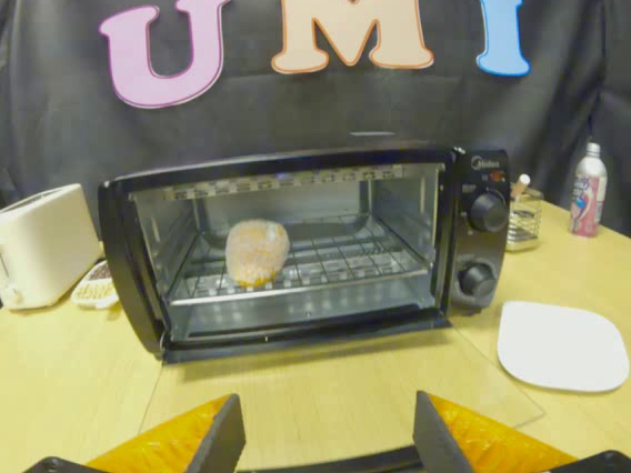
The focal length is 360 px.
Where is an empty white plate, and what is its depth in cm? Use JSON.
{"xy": [563, 346], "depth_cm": 30.2}
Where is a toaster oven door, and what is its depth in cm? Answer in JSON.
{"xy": [340, 395], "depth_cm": 28.6}
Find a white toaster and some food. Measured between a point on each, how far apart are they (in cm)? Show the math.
White toaster: at (38, 245), depth ≈ 39.8 cm
Food: at (258, 251), depth ≈ 31.4 cm
Gap in the image plane ≈ 36.4 cm
Depth gap = 39.8 − 31.4 = 8.4 cm
Total distance = √(gap in the image plane² + depth gap²) = √(36.4² + 8.4²) = 37.4 cm
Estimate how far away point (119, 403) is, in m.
0.271
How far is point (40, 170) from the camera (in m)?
0.633
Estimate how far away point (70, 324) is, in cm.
39.6
